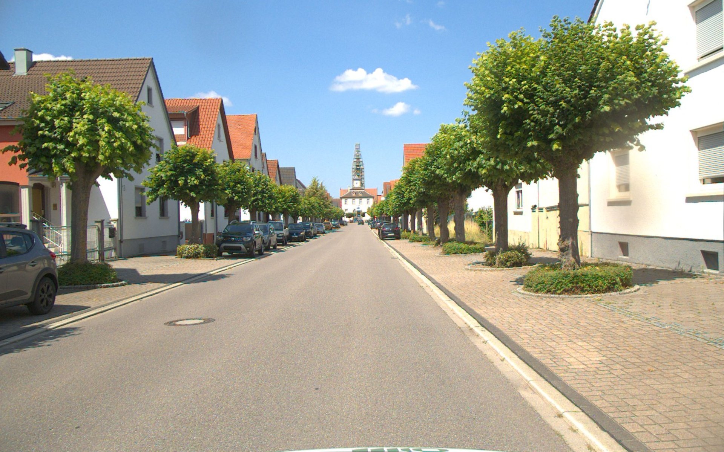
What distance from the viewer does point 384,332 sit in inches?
333

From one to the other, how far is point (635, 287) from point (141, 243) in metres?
23.9

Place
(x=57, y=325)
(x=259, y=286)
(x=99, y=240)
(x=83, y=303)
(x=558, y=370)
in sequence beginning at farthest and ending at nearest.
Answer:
(x=99, y=240) → (x=259, y=286) → (x=83, y=303) → (x=57, y=325) → (x=558, y=370)

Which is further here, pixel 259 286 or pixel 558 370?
pixel 259 286

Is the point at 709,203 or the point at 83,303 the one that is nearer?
the point at 83,303

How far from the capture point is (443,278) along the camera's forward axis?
53.4 feet

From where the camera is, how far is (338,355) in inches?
272

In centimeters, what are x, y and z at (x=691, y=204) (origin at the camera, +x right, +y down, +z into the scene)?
(739, -39, 1392)

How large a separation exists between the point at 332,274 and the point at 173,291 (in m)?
4.73

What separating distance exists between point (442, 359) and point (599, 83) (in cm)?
607

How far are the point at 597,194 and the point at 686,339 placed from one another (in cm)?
1297

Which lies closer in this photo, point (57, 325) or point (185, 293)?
point (57, 325)

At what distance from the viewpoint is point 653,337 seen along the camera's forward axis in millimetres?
7374

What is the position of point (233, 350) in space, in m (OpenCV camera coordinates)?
(-1.60, 1.46, 7.24)

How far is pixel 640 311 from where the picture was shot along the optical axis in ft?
30.1

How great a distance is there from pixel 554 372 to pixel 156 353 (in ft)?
14.7

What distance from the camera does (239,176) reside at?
32718 mm

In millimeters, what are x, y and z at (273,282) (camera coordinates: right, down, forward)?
(-2427, 1469, 15672)

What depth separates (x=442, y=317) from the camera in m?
9.78

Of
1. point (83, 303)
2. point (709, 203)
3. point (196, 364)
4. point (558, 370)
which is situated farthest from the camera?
point (709, 203)

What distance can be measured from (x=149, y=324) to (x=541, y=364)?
599 cm

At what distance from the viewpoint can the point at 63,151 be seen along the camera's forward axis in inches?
576

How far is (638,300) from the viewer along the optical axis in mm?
10186
